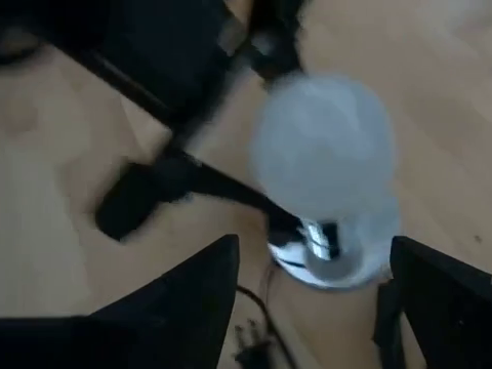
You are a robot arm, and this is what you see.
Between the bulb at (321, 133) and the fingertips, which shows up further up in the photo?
the bulb at (321, 133)
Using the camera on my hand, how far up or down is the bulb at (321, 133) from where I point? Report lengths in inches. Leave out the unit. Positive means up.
1.3
